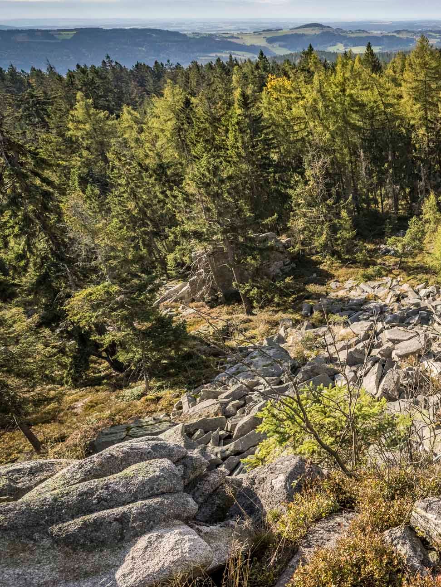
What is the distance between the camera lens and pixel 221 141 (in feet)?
128

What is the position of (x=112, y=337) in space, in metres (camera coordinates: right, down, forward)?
(-4.51, 1.84, 16.36)

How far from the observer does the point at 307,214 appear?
3301 cm

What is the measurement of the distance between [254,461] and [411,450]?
2834 mm

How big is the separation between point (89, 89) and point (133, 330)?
63.2 m

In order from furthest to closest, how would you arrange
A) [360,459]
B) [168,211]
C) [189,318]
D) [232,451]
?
1. [168,211]
2. [189,318]
3. [232,451]
4. [360,459]

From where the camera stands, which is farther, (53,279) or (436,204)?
(436,204)

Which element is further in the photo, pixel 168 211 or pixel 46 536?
pixel 168 211

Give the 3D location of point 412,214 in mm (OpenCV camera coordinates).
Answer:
(20507, -8496, 43211)

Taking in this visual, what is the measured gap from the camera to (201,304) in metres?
32.3

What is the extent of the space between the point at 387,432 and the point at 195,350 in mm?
13026

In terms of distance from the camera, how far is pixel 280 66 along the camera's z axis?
2764 inches

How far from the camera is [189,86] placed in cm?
7052

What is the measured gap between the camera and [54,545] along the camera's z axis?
471 centimetres

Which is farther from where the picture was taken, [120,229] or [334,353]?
[120,229]

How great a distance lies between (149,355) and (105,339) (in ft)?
6.70

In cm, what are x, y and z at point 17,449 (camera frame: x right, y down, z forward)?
(-743, 571, 1412)

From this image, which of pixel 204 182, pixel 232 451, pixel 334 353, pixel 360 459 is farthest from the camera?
pixel 204 182

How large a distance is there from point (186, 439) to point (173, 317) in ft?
28.9

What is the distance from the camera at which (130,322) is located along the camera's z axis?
16.1m

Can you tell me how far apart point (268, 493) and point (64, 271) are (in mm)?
15348

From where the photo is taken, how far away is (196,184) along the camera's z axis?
25623 millimetres

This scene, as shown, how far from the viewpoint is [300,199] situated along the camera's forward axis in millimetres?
32722
